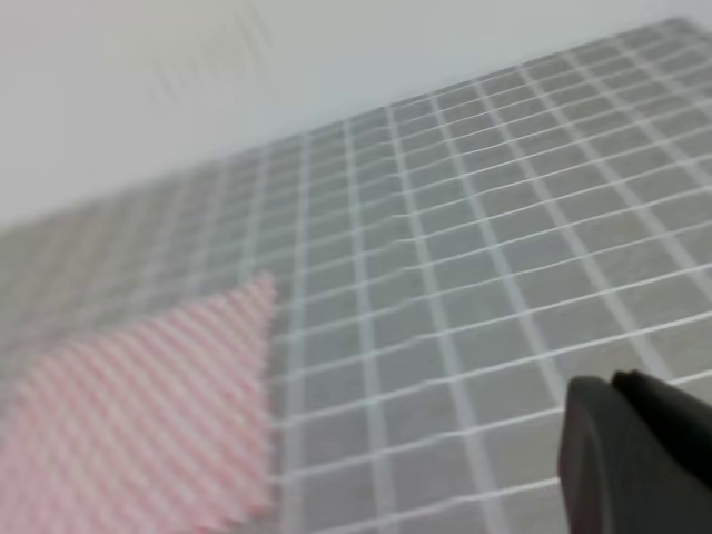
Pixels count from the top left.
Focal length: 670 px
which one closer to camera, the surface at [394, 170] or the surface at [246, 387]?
The surface at [246, 387].
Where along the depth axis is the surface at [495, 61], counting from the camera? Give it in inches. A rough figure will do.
28 inches.
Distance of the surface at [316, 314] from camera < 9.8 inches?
No.
